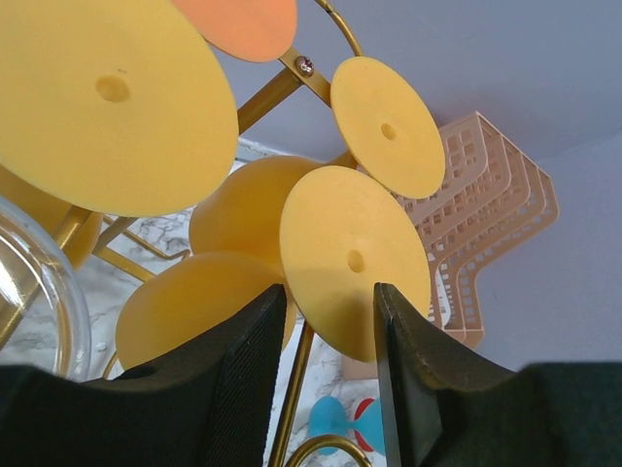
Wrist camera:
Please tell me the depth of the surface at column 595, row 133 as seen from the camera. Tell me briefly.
The camera is separated from the surface at column 595, row 133 by 749 millimeters.
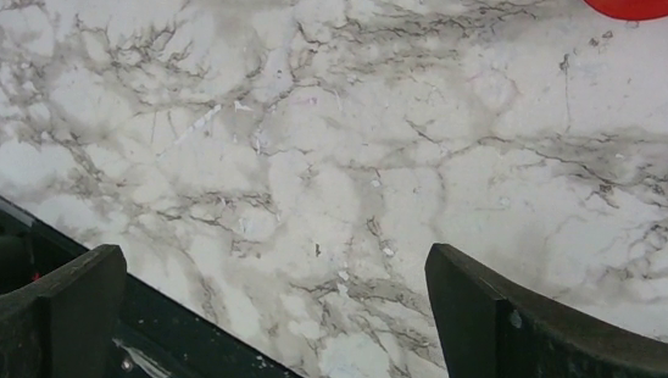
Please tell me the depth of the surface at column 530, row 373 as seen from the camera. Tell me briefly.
The camera is separated from the surface at column 530, row 373 by 87 millimeters.
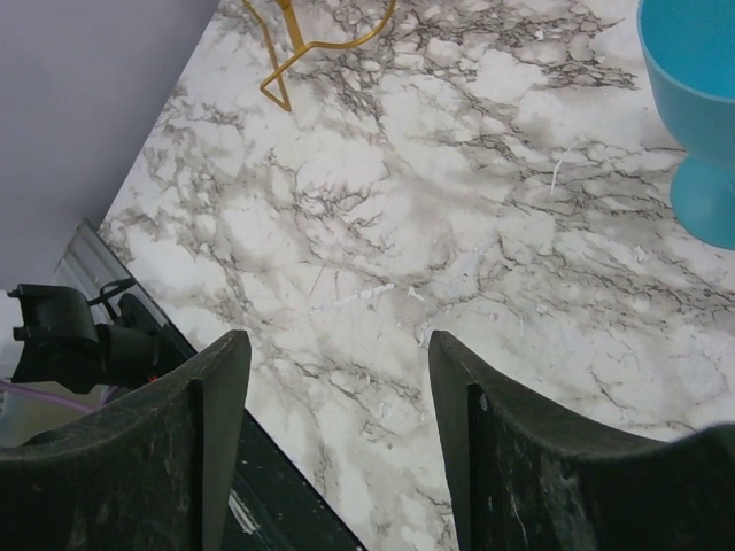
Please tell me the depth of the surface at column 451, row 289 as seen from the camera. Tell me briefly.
The camera is separated from the surface at column 451, row 289 by 377 millimeters.
